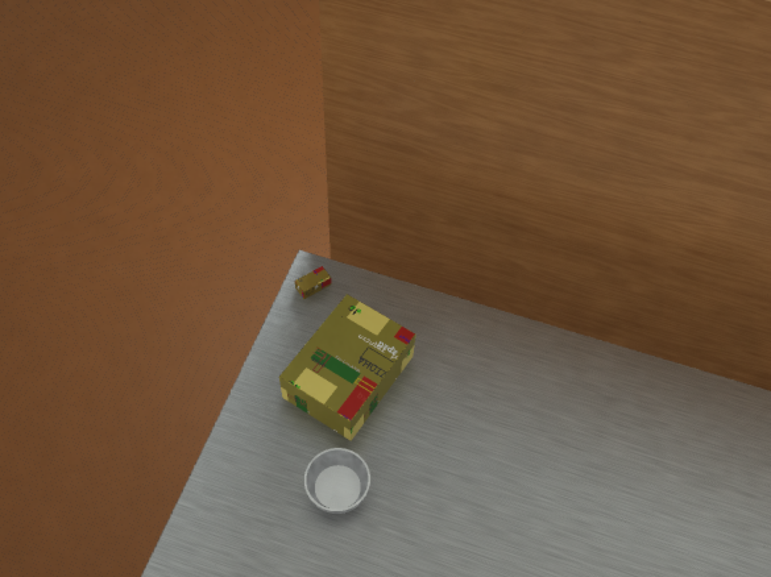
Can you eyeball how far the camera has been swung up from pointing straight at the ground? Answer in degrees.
33°
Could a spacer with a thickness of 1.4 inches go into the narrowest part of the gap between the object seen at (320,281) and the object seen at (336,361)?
yes
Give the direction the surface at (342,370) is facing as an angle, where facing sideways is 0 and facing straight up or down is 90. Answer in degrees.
90°
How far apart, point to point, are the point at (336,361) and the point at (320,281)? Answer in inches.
6.8 inches
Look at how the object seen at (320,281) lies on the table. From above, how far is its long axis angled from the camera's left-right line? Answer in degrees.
35°
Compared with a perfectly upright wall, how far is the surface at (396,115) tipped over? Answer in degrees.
0°
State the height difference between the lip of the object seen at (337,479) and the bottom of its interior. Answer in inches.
1.3 inches
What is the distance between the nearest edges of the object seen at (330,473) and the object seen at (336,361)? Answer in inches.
1.1 inches
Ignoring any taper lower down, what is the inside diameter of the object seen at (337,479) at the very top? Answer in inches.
3.2 inches
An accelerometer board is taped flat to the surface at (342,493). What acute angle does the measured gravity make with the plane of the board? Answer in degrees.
90°
